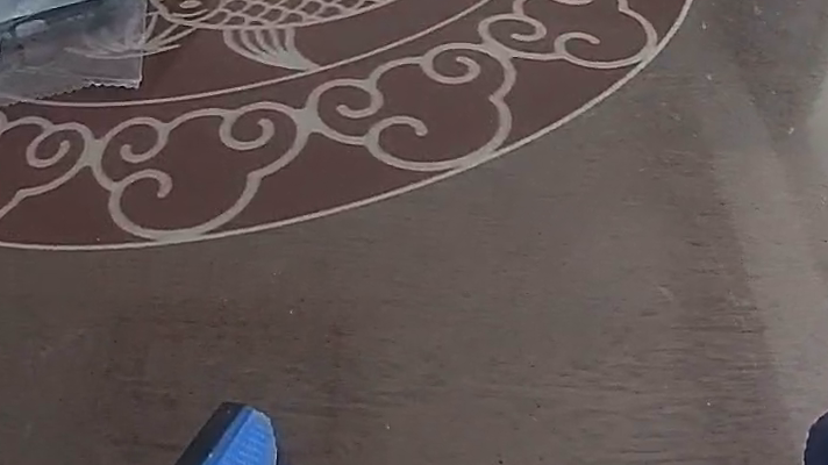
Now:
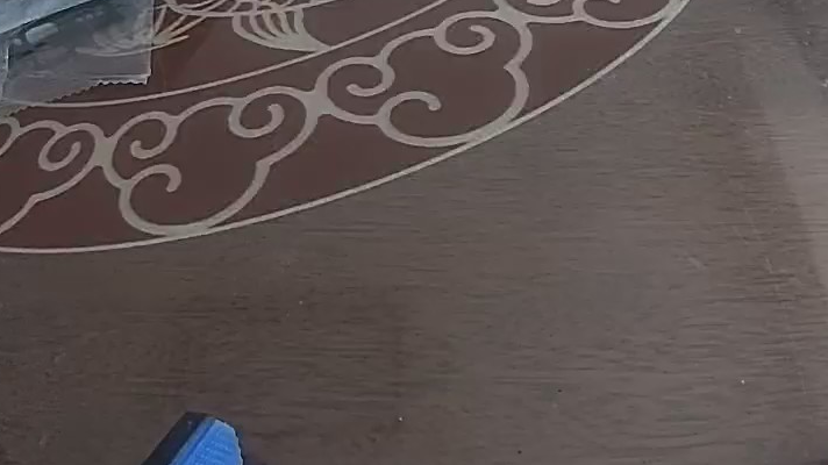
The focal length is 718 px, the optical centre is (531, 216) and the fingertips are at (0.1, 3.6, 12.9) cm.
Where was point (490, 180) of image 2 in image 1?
[474, 205]
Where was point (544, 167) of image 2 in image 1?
[525, 196]
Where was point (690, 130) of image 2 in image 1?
[661, 168]
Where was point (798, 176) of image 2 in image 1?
[760, 215]
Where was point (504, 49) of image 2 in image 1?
[488, 81]
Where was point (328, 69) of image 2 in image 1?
[318, 88]
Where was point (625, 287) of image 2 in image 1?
[599, 312]
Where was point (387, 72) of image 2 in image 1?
[376, 96]
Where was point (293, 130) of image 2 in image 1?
[284, 145]
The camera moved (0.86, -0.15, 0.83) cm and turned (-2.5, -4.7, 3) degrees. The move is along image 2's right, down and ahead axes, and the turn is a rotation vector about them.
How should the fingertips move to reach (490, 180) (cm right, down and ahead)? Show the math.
In image 1: (474, 205)
Lens distortion: small
With the camera's turn undone = (474, 205) rotated by (2.5, 4.7, -3) degrees = (532, 175)
Shift in x = 532 − 490 = 42 px
Pixels from centre = 532 − 531 = 1 px
Depth = (focal length × move right − pixels from centre × move ahead) ÷ shift = (718 × 0.86 − 1 × 0.83) ÷ 42 = (617.48 − 0.83) ÷ 42 = 616.65 ÷ 42 = 14.7 cm
Right of the camera = (x − centre x) × depth ÷ focal length = (490 − 531) × 14.7 ÷ 718 = -0.8 cm
Down from the camera = (y − centre y) × depth ÷ focal length = (180 − 216) × 14.7 ÷ 718 = -0.7 cm
Offset = (right, down, depth) − fingertips = (-0.8, -0.7, 14.7) − (0.1, 3.6, 12.9) = (-0.9, -4.3, 1.8) cm
Is that point where the fingertips would close? no
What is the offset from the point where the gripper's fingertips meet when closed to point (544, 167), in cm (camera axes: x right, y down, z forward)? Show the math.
In image 1: (525, 196)
Lens distortion: small
With the camera's turn undone = (525, 196) rotated by (2.5, 4.7, -3) degrees = (582, 163)
Shift in x = 582 − 544 = 38 px
Pixels from centre = 582 − 531 = 51 px
Depth = (focal length × move right − pixels from centre × move ahead) ÷ shift = (718 × 0.86 − 51 × 0.83) ÷ 38 = (617.48 − 42.33) ÷ 38 = 575.15 ÷ 38 = 15.1 cm
Right of the camera = (x − centre x) × depth ÷ focal length = (544 − 531) × 15.1 ÷ 718 = 0.3 cm
Down from the camera = (y − centre y) × depth ÷ focal length = (167 − 216) × 15.1 ÷ 718 = -1.0 cm
Offset = (right, down, depth) − fingertips = (0.3, -1.0, 15.1) − (0.1, 3.6, 12.9) = (0.2, -4.6, 2.2) cm
Is that point where the fingertips would close? no
